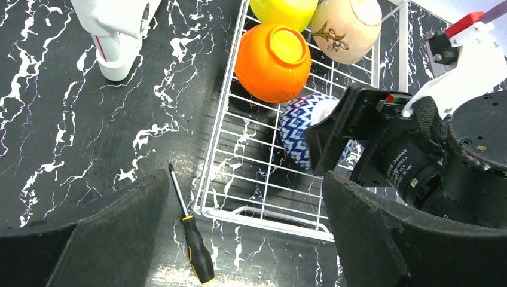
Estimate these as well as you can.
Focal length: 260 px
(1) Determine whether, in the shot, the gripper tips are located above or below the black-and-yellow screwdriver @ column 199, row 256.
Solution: Above.
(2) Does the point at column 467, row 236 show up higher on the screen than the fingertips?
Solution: No.
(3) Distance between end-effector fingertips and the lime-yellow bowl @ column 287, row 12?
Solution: ~30.5 centimeters.
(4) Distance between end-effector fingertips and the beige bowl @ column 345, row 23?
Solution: ~33.6 centimeters.
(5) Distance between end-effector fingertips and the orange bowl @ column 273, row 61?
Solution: ~21.3 centimeters.
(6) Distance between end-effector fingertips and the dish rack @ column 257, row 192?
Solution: ~23.7 centimeters.
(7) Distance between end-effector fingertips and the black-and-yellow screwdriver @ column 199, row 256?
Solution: ~20.9 centimeters.
